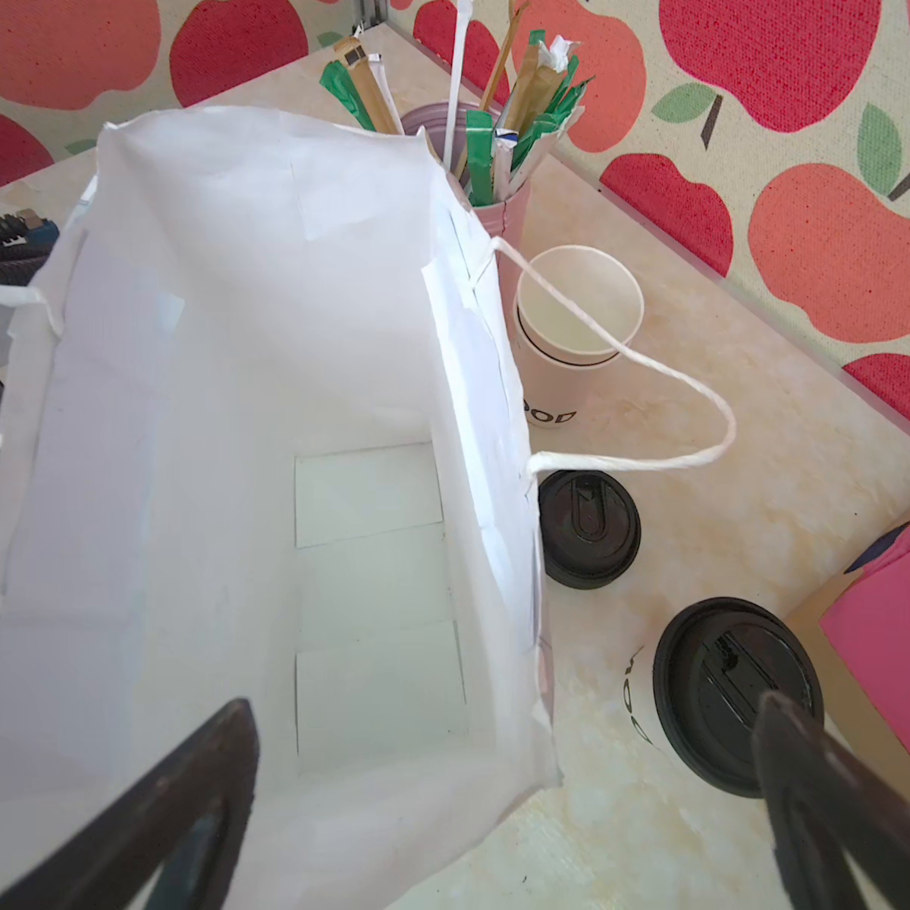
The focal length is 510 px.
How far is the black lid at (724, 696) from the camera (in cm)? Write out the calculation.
True size ≈ 8.4 cm
Edges: (678, 753), (784, 625)
Size in the image = sqrt((784 - 678)^2 + (753 - 625)^2) = 166 px
Depth = focal length * true size / size in the image = 510 * 8.4 / 166 = 25.8 cm
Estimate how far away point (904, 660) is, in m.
0.343
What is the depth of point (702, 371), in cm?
49.1
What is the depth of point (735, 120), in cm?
47.8
